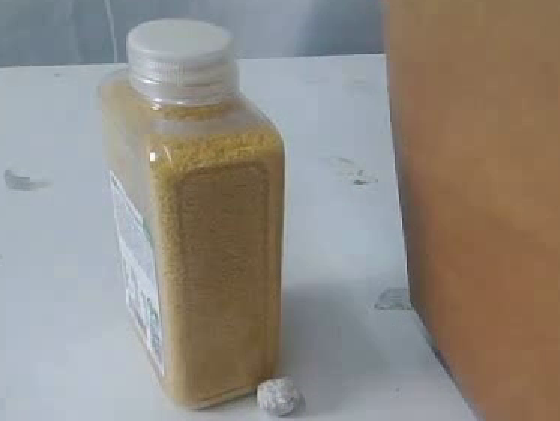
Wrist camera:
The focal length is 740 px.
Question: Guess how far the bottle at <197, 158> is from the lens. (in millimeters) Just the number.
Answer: 265

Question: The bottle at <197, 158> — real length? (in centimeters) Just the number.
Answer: 15.9

